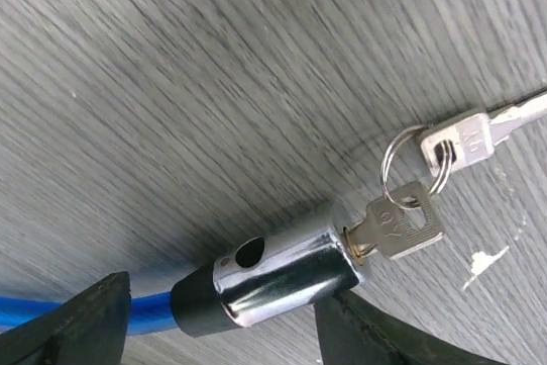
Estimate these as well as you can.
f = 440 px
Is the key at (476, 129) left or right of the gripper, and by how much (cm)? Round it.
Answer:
6 centimetres right, more or less.
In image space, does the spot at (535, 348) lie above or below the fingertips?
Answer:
In the 2D image, the spot at (535, 348) is below the fingertips.
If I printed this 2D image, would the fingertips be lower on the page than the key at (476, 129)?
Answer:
Yes.
